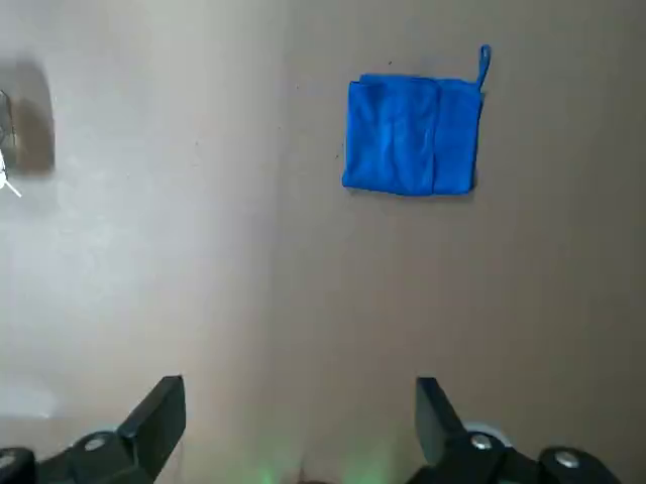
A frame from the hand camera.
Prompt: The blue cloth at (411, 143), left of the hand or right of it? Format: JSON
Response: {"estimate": "right"}

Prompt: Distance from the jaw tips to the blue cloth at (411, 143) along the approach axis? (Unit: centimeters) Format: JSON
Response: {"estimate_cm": 37.0}

